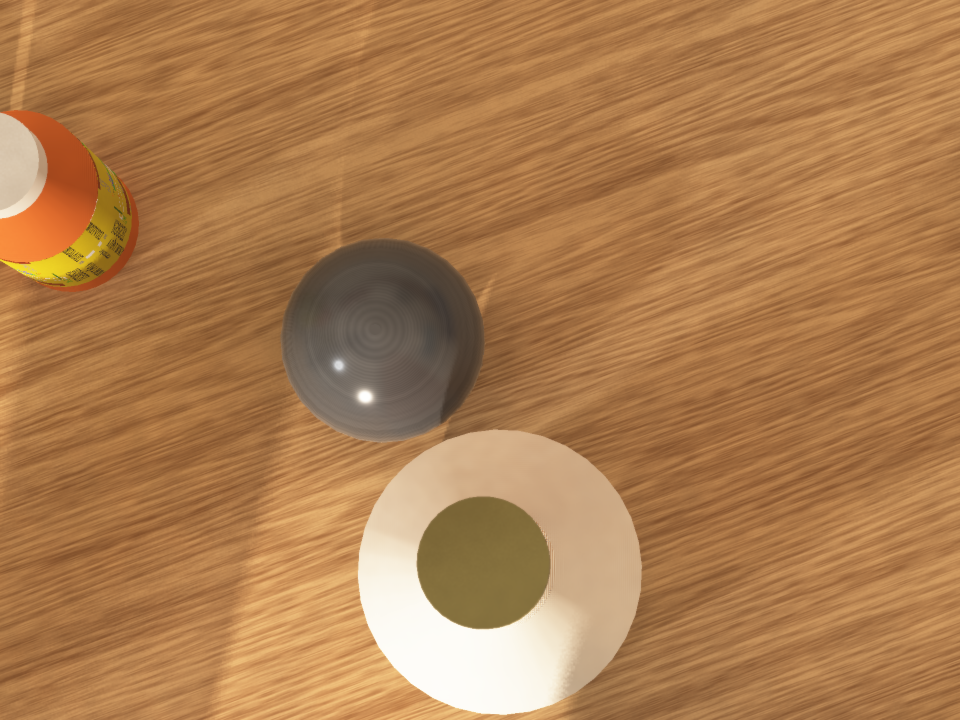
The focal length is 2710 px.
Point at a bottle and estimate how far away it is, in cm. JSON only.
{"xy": [499, 572], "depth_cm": 61.1}
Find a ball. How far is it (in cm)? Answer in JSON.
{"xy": [382, 340], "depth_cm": 85.3}
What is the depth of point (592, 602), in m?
0.70
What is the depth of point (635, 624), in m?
0.91
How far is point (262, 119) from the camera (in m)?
0.93
